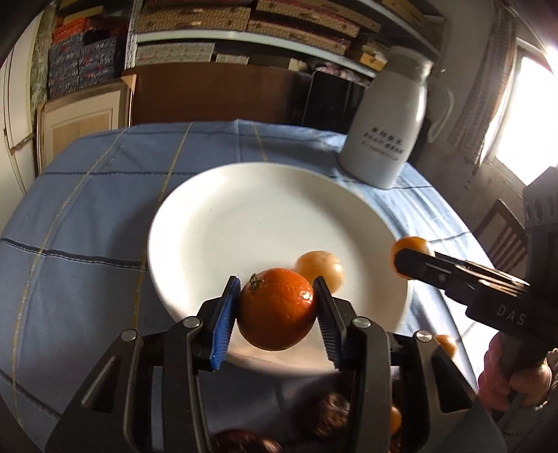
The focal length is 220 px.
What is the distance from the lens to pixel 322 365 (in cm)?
11.4

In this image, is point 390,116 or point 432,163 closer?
point 390,116

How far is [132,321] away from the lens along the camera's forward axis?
0.133 metres

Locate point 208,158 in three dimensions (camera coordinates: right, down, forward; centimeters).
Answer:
(-11.3, -12.0, 33.5)

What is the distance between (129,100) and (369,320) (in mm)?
1118

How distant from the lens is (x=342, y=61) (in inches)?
34.17

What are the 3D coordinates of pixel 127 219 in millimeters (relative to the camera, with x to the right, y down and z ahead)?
(-170, -11, 203)

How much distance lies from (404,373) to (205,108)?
1110mm

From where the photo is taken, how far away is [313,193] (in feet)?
0.933

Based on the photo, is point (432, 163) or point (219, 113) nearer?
point (219, 113)

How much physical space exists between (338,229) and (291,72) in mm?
990

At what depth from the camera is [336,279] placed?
0.167m

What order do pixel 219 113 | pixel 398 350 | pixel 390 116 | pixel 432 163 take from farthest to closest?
pixel 432 163 → pixel 219 113 → pixel 390 116 → pixel 398 350

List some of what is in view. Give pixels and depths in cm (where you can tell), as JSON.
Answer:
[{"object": "deep-orange mandarin", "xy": [277, 308], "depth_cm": 9.2}, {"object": "wooden chair", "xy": [502, 237]}, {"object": "bright window", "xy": [523, 115]}, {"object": "plate", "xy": [223, 223], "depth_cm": 22.3}, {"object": "single pale yellow-tan round fruit", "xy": [322, 266], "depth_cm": 16.6}]

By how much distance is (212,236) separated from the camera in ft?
0.682

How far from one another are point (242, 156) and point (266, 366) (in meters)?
0.332

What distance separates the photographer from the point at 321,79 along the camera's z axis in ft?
2.775

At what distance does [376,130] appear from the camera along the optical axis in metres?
0.331
